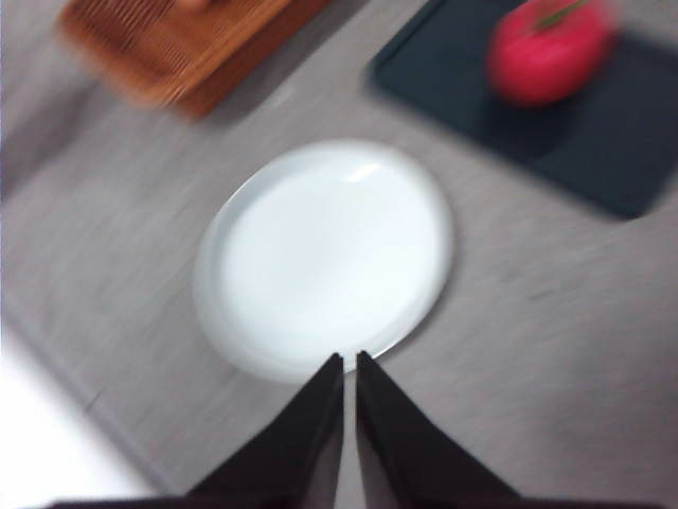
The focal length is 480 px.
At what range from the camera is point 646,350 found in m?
0.308

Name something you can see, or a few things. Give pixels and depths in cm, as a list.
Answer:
- tomato [547,50]: 34.4 cm
- plate [323,255]: 37.1 cm
- black tray [593,138]: 37.4 cm

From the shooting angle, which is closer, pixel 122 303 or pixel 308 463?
pixel 308 463

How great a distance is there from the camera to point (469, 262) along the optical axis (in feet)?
1.157

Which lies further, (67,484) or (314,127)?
(314,127)

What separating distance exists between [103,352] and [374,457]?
341 mm

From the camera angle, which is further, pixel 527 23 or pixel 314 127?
pixel 314 127

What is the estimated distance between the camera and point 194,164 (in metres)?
0.435

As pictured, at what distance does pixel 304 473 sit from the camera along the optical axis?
7.2cm

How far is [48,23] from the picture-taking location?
0.558 meters

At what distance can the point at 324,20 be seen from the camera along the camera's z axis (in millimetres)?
483

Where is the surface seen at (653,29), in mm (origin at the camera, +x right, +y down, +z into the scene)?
(263, -193, 411)

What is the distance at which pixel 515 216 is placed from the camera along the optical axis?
36.2cm

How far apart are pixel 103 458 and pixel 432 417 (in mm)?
230

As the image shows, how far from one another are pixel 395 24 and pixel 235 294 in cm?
30.1

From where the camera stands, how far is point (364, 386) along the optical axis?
0.101m

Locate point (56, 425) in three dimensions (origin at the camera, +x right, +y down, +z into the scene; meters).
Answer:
(-0.213, 0.126, 0.351)

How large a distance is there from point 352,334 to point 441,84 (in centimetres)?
23.6
